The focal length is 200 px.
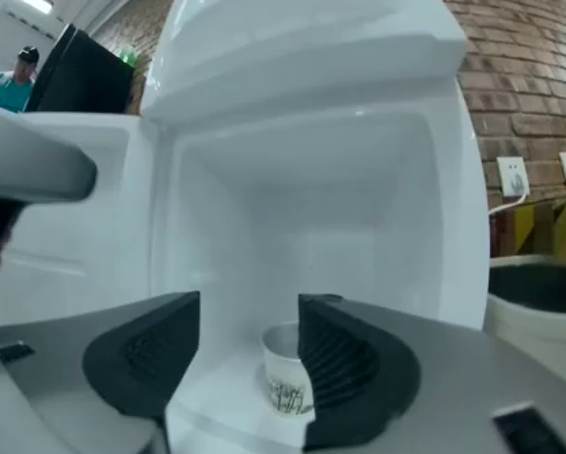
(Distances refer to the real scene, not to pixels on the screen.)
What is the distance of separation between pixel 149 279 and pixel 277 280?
202mm

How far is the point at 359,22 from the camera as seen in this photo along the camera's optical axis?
94 millimetres

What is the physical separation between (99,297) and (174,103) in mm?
232

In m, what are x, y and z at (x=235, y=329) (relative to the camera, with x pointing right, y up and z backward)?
(-0.067, -0.157, -0.294)

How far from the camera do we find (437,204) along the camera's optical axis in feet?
0.441

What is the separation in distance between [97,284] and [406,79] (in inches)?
14.28

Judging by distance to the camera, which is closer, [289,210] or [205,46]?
[205,46]

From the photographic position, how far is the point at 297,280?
1.070 ft

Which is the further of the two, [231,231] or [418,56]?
[231,231]

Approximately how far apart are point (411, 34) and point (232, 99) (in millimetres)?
145

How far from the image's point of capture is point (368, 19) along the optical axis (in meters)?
0.093

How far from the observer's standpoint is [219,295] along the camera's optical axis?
0.258m

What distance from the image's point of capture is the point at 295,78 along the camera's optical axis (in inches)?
5.19

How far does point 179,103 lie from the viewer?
149mm

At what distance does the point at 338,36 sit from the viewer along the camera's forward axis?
0.327 feet

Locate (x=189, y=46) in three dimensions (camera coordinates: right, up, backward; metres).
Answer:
(-0.073, 0.148, -0.118)

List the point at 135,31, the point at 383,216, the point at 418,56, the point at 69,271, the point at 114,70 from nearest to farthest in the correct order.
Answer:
1. the point at 418,56
2. the point at 69,271
3. the point at 383,216
4. the point at 114,70
5. the point at 135,31
